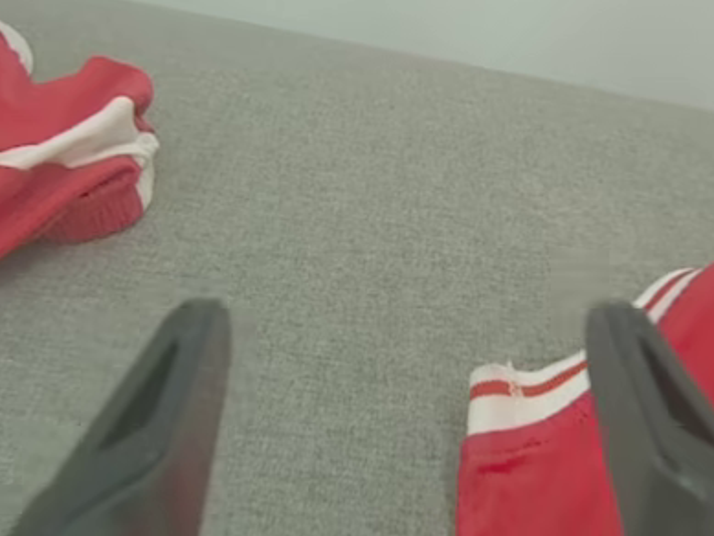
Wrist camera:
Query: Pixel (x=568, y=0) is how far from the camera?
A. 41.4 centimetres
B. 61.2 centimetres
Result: B.
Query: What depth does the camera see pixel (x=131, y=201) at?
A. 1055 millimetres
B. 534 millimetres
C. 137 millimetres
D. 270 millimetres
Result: D.
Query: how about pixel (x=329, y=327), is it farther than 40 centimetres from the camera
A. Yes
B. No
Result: B.
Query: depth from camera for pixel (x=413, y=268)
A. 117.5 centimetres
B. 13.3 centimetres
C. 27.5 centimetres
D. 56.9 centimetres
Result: C.
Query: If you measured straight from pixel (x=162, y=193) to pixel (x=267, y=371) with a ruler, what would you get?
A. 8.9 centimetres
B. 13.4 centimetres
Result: A.
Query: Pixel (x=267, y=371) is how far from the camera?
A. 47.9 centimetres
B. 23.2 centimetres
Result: B.
